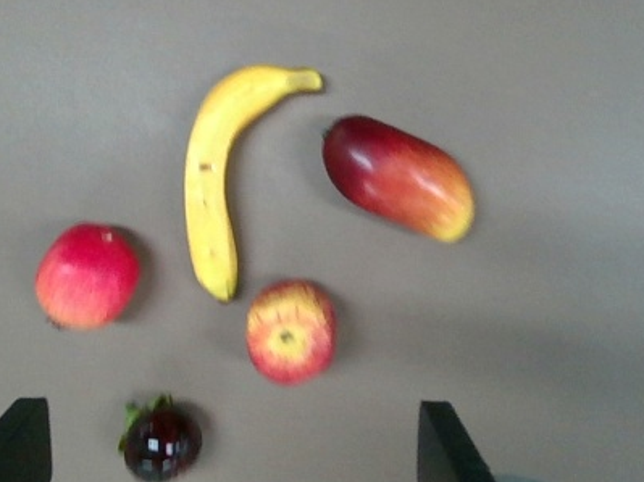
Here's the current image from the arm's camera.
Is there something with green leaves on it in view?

Yes, there is.

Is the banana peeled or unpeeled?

Unpeeled.

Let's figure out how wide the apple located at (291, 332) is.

6.3 centimetres

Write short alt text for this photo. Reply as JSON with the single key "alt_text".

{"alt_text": "Several pieces of fruit, or lookalikes, spread out on a plain grey surface, with dark gripper tips at the bottom edge."}

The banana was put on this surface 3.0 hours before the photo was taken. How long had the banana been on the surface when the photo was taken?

3.0 hours.

